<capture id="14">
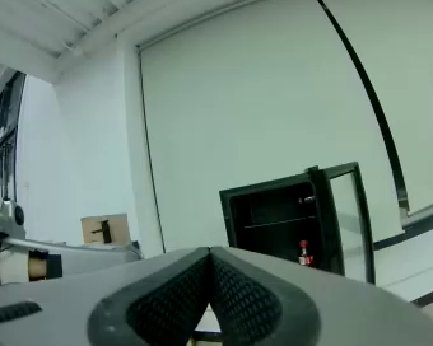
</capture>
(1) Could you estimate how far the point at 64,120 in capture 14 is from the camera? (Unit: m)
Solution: Depth: 1.77 m.
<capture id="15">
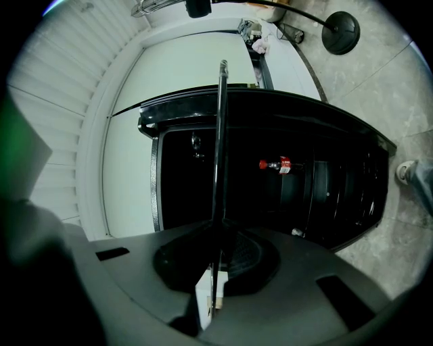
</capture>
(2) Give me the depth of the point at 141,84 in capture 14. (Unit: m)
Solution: Its depth is about 1.68 m.
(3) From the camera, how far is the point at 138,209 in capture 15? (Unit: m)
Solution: It's 0.87 m away.
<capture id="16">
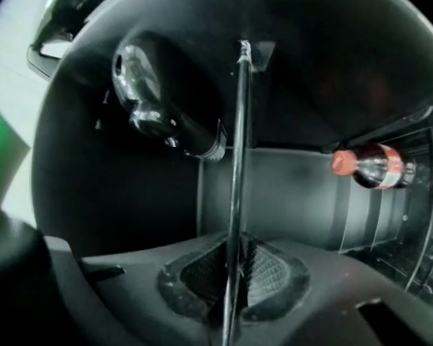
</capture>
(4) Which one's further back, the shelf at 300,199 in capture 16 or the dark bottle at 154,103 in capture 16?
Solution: The shelf is the more distant one.
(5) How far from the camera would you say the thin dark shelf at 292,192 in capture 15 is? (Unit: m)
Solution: I'd estimate 0.46 m.
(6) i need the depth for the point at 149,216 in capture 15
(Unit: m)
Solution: The depth is 0.85 m.
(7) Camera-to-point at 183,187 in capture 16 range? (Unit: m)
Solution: About 0.26 m from the camera.
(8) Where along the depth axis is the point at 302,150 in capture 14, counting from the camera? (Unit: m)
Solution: Roughly 1.20 m.
